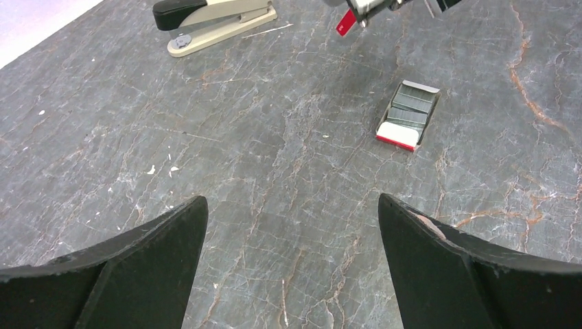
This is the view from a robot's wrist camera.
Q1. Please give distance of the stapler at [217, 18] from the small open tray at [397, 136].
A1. 27.0 cm.

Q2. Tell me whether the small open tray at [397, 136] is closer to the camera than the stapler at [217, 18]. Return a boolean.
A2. True

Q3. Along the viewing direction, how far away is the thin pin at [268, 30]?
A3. 39.2 cm.

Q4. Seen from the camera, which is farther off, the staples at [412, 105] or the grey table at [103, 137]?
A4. The grey table.

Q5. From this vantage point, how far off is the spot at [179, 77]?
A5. 37.2 cm.

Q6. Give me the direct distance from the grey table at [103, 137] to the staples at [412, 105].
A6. 33.9 cm.

